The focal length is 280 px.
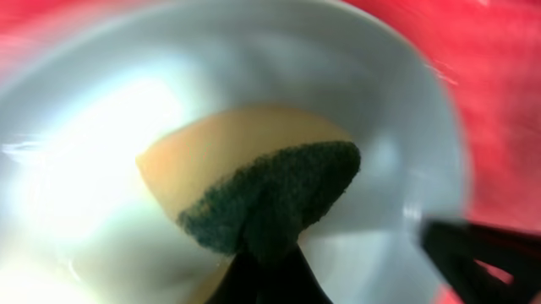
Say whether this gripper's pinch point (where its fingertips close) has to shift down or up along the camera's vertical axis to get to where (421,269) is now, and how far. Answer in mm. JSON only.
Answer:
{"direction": "down", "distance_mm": 24}

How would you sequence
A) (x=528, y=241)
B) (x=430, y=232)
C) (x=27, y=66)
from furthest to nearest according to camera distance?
(x=430, y=232), (x=528, y=241), (x=27, y=66)

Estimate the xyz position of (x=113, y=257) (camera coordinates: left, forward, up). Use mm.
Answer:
(51, 88, -34)

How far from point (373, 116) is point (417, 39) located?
0.04 meters

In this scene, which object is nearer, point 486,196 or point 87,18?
point 87,18

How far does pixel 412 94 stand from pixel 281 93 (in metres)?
0.06

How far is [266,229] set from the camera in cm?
9.3

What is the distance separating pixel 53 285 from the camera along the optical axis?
0.266ft

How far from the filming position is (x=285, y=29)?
0.282ft

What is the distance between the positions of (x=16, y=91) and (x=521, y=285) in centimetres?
17.6

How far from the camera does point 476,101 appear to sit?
13.7cm

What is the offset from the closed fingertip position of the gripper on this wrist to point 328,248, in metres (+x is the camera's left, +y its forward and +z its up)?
(-0.027, 0.027, -0.009)

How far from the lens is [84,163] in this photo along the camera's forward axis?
0.08 metres

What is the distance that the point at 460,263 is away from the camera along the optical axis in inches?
4.61

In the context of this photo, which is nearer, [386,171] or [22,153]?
[22,153]

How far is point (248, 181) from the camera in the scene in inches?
3.56

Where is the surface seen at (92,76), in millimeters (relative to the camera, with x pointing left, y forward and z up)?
(47, 72, 20)

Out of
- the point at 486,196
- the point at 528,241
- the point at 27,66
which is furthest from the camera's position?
the point at 486,196

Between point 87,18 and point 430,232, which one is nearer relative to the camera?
point 87,18

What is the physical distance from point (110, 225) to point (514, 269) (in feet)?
0.46

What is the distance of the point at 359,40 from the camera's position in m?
0.10

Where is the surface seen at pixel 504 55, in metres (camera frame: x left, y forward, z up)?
(-0.116, 0.135, 0.049)

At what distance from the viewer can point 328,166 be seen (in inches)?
4.19

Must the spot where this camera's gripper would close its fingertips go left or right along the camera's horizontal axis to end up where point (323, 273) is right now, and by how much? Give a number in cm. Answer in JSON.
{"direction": "right", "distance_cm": 2.5}

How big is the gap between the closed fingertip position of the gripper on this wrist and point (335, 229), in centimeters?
3.8

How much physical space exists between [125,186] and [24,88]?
35 millimetres
